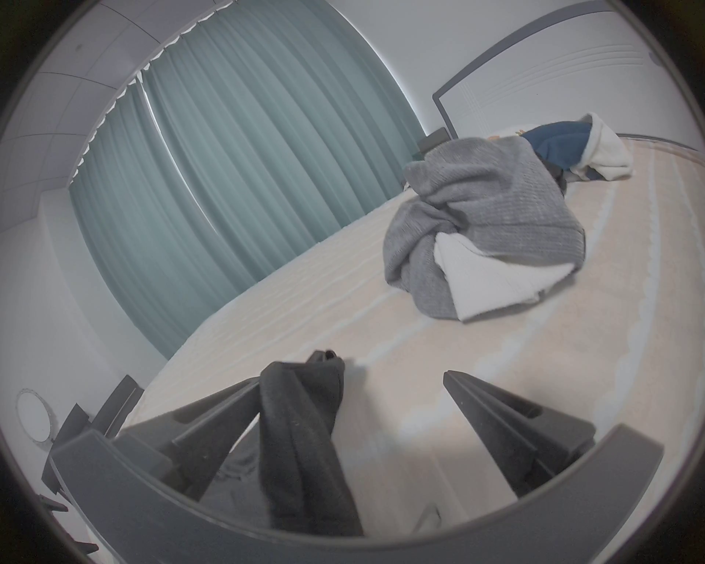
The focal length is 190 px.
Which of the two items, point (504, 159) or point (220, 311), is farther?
point (220, 311)

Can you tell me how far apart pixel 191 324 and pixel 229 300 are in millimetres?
559

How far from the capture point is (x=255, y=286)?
3.111 feet

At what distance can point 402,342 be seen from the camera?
16.0 centimetres

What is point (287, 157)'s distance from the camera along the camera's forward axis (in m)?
1.096

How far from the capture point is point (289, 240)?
4.286ft

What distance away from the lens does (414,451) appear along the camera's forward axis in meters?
0.084

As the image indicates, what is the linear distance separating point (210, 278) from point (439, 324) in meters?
1.678

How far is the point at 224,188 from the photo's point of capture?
1.098m

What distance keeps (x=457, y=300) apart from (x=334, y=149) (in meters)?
1.356

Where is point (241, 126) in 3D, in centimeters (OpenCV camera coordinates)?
(-76.0, -106.7, 95.7)

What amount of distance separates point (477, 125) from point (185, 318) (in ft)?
8.371

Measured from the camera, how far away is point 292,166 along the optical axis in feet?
3.690

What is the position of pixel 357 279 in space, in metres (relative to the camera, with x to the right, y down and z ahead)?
(0.010, -0.004, 0.323)

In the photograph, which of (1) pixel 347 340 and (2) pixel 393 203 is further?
(2) pixel 393 203

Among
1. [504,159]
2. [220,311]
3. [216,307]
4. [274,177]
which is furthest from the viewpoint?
[216,307]

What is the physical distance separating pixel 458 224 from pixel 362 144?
1326mm

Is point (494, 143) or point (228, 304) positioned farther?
point (228, 304)

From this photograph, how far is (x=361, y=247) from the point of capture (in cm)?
48.6

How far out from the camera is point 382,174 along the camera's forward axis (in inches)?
49.13

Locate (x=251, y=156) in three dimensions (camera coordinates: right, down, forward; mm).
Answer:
(-680, -851, 1053)

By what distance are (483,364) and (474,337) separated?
0.079 feet

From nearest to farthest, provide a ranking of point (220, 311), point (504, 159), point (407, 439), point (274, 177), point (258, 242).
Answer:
point (407, 439) < point (504, 159) < point (220, 311) < point (274, 177) < point (258, 242)
